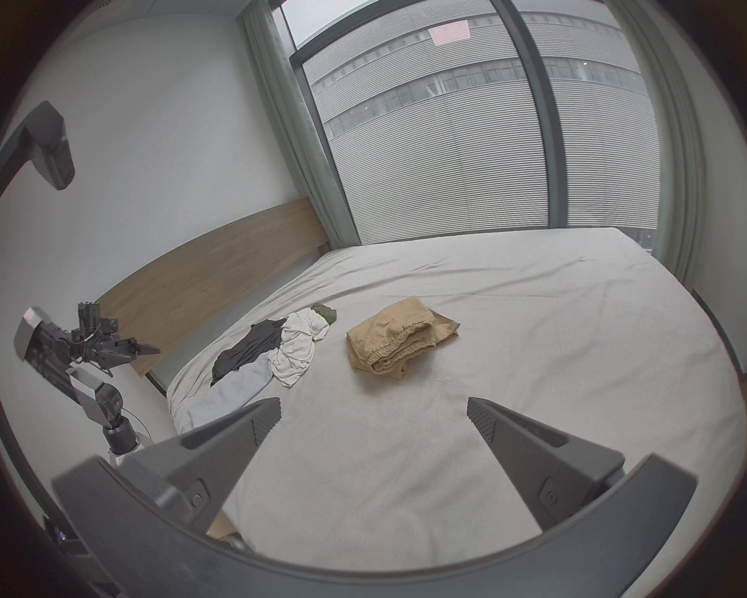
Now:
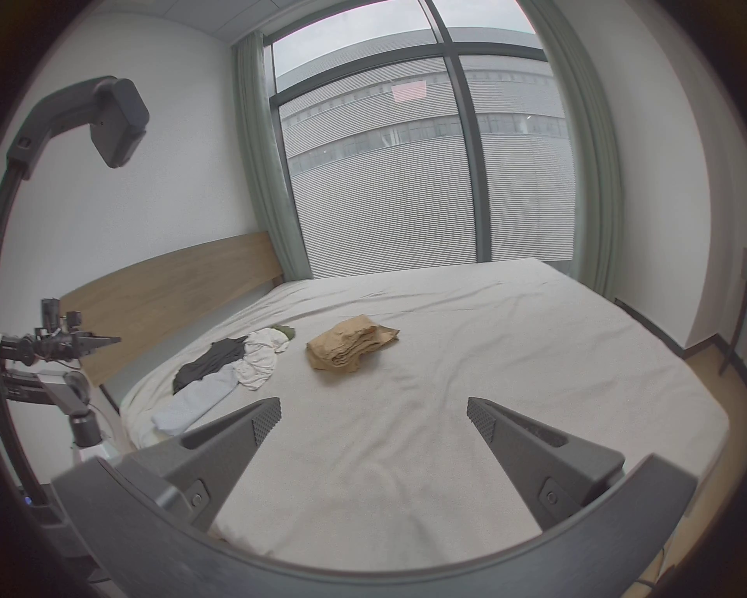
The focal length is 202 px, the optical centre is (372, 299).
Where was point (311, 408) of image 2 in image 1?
[345, 422]
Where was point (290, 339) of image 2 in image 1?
[330, 323]
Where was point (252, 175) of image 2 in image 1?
[284, 140]
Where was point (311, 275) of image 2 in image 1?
[358, 241]
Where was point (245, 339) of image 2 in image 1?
[283, 323]
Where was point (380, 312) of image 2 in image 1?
[435, 292]
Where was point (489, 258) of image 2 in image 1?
[565, 221]
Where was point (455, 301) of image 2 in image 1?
[529, 282]
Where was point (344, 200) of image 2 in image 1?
[390, 156]
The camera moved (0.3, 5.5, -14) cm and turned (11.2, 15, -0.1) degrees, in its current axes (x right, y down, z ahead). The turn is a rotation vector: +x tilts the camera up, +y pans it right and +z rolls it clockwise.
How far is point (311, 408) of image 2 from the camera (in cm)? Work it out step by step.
Same point in image 1: (345, 422)
Lens distortion: too large to triangulate
Depth ≈ 42.4 cm
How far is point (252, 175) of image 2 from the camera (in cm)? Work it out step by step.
Same point in image 1: (284, 140)
Lens distortion: too large to triangulate
Depth ≈ 132.3 cm
